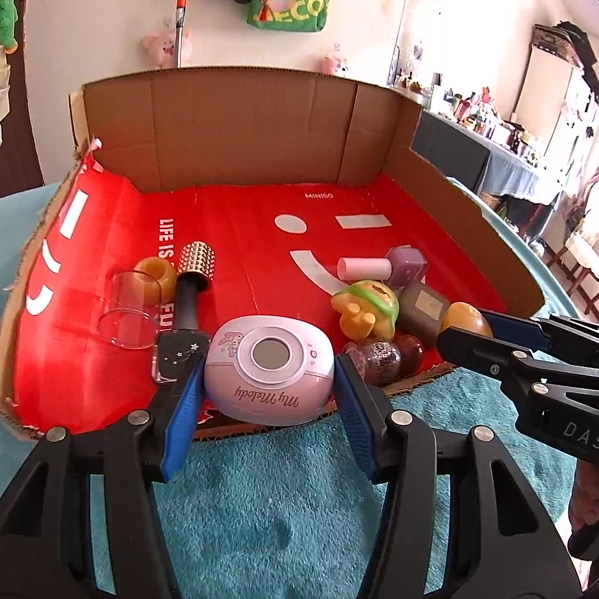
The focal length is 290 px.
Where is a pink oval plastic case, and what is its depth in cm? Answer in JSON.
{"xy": [269, 367], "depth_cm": 10.2}
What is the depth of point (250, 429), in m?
0.115
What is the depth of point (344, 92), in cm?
25.7
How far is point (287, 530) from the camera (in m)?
0.111
